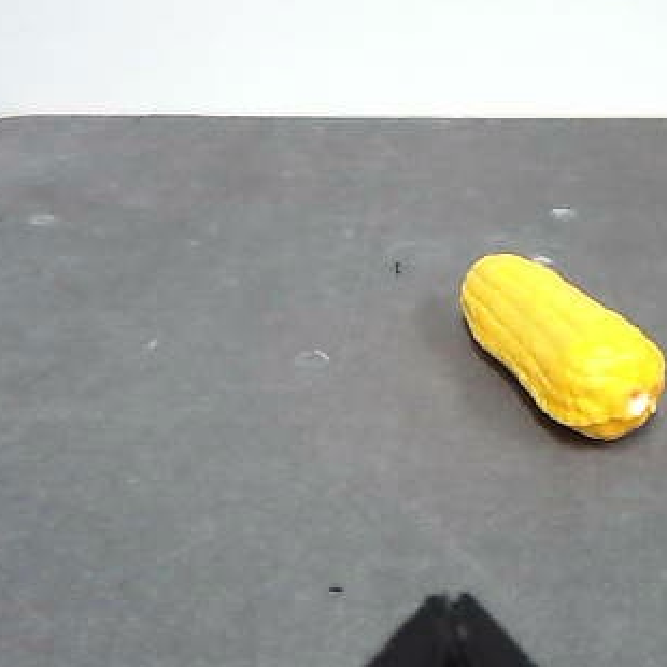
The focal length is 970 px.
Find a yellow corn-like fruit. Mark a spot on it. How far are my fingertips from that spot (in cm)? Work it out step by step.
Where the fingertips would meet: pixel (456, 663), depth ≈ 12.3 cm
Yellow corn-like fruit: pixel (584, 362), depth ≈ 35.7 cm
Forward = object depth − fingertip depth = 35.7 − 12.3 = 23.4 cm
Right of the fingertips ≈ 4.9 cm
Down from the fingertips ≈ -5.4 cm
Total distance = √(forward² + right² + down²) = √(23.4² + 4.9² + (-5.4)²) = 24.5 cm
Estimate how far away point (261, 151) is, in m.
0.672
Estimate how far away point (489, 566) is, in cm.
31.5
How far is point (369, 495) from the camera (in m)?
0.347
